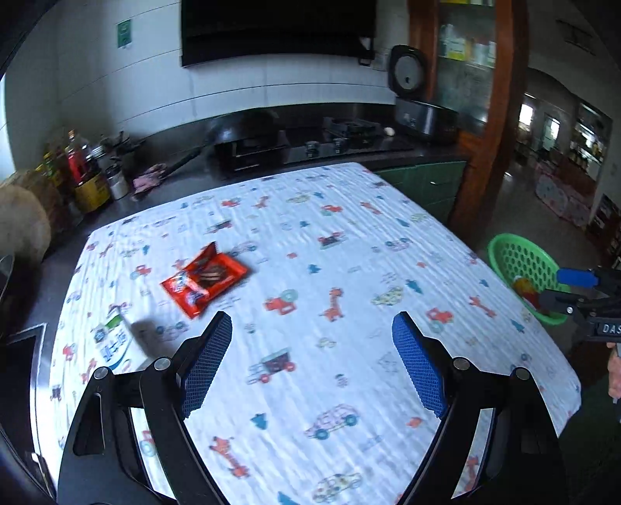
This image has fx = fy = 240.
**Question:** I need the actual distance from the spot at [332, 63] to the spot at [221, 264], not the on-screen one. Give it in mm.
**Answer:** 1120mm

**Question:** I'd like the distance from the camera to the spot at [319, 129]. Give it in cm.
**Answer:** 102.1cm

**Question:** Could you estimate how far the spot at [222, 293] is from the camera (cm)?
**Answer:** 31.4cm

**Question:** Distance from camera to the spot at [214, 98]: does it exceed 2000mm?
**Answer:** no

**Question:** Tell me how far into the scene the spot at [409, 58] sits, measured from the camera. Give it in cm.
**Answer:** 86.1cm

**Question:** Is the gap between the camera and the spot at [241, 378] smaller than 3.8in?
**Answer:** no

